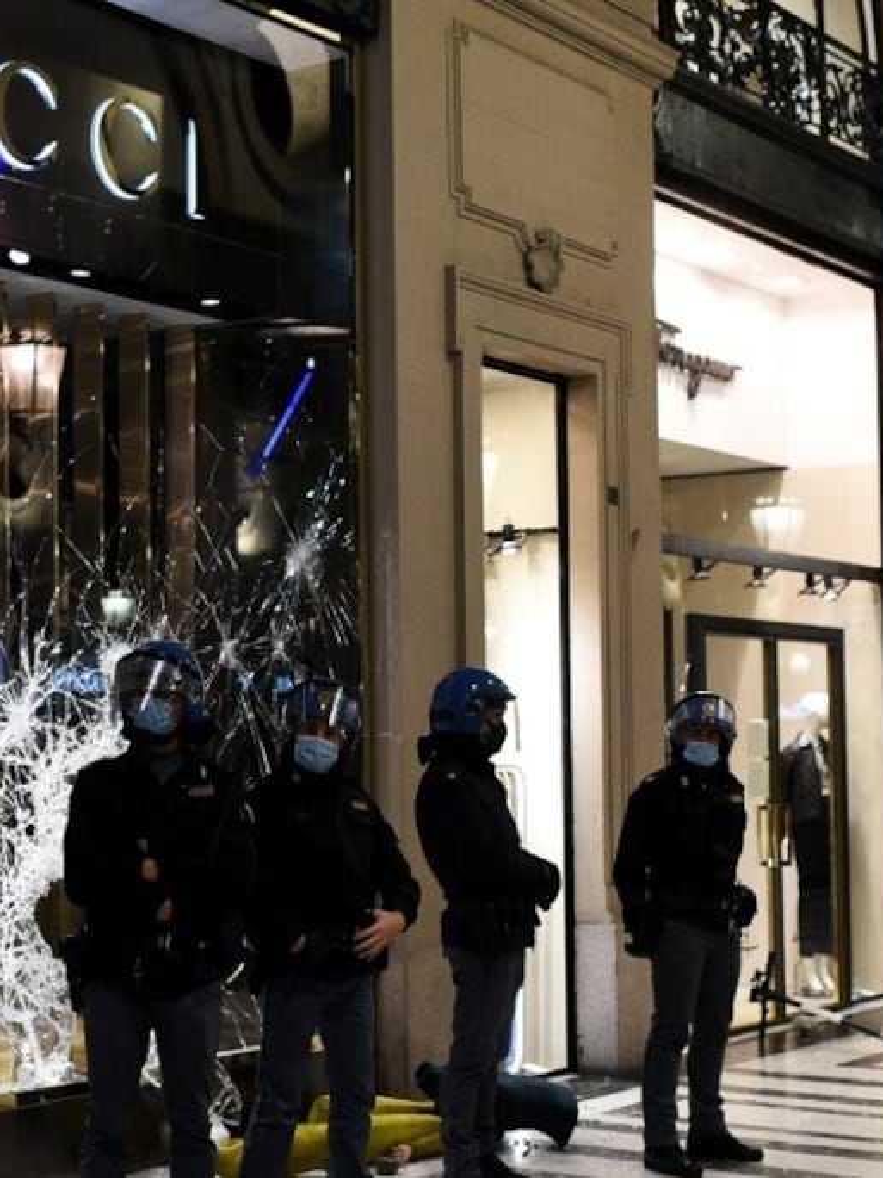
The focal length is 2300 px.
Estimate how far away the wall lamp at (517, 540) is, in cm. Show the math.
Edge pixels: (489, 557), (557, 525)
Actual size ≈ 33.7 cm
Size in pixels = sqrt((557 - 489)^2 + (557 - 525)^2) = 75 px
Distance from the camera = focal length * actual size / size in pixels = 2300 * 33.7 / 75 = 1033.5 cm
